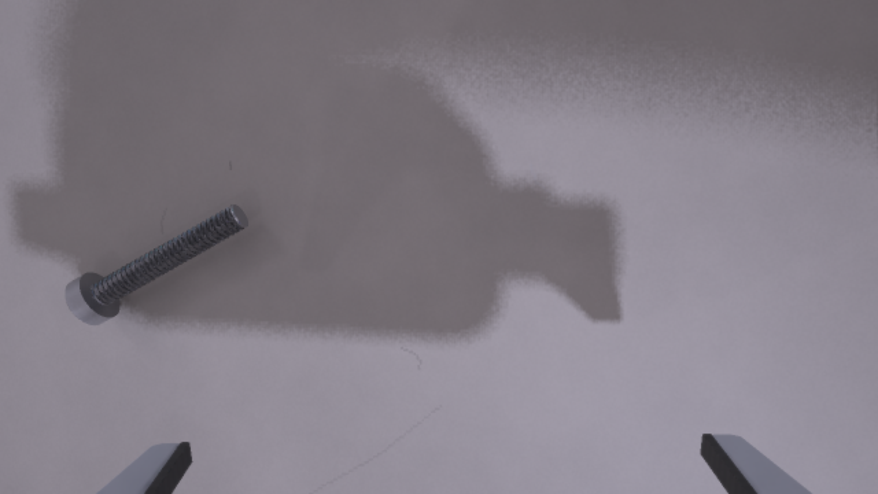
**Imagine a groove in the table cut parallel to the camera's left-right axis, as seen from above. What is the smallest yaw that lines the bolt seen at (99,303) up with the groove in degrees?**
28°

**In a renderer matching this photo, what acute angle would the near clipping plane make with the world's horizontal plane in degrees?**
7°

